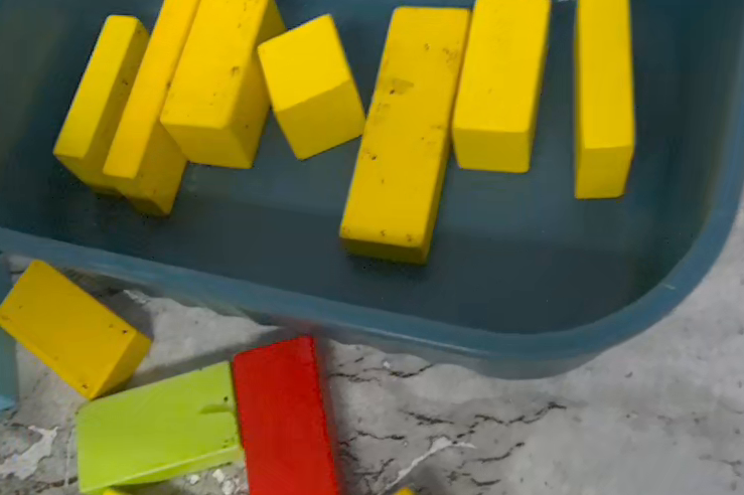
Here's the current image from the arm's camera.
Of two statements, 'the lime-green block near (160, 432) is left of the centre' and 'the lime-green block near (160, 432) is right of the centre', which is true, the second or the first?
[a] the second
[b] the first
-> b
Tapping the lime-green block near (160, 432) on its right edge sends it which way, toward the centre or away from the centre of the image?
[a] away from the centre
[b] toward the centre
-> a
